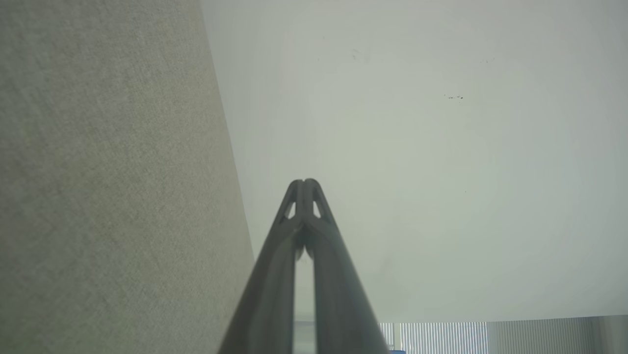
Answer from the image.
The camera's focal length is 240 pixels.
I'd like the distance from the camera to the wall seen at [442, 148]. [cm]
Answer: 60.5
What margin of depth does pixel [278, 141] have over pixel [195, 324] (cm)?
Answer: 37.8
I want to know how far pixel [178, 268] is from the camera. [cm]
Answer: 23.4
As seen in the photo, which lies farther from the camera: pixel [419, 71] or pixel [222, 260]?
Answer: pixel [419, 71]
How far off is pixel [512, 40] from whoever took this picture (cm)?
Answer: 48.2
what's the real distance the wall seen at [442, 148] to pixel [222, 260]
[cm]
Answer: 55.9
